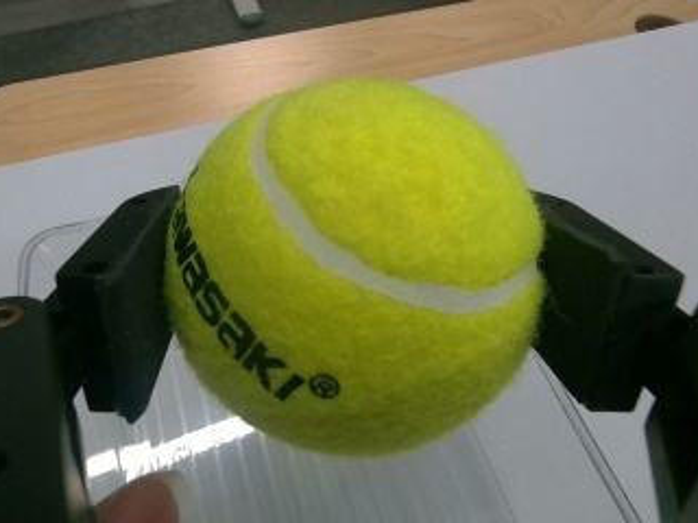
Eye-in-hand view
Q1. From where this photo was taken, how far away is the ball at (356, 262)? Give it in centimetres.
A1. It's about 7.1 centimetres away.

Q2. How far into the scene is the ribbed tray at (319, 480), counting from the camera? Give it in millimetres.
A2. Close to 195 millimetres.

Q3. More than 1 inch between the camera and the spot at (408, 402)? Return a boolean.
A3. true

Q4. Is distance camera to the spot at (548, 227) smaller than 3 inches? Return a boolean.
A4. false

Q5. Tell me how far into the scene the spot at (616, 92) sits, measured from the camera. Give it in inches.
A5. The spot at (616, 92) sits about 13.5 inches away.

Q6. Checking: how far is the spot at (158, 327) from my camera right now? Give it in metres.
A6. About 0.090 metres.

